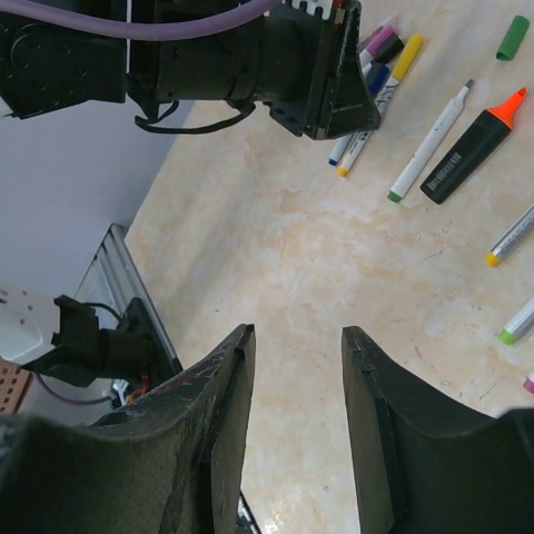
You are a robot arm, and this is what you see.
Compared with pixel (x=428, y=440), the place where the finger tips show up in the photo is higher.
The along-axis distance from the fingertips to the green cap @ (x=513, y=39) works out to 26.1 centimeters.
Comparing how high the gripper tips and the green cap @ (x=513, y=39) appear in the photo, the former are lower.
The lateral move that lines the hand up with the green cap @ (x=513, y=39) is 15.7 centimeters right.
